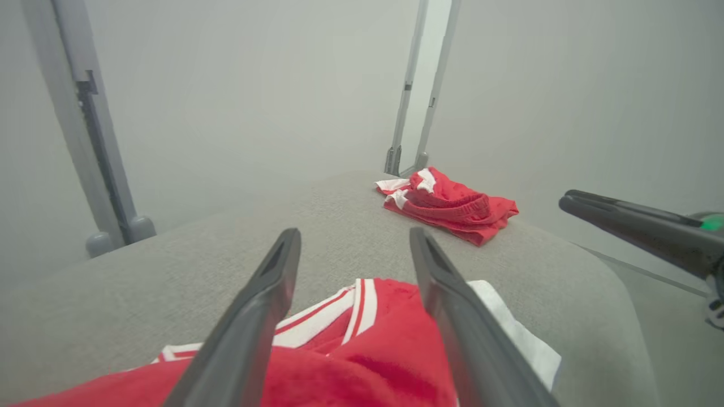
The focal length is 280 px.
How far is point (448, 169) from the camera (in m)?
1.101
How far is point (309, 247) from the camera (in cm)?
30.6
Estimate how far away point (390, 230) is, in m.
0.357
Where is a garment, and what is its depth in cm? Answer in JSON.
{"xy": [431, 198], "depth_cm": 37.0}
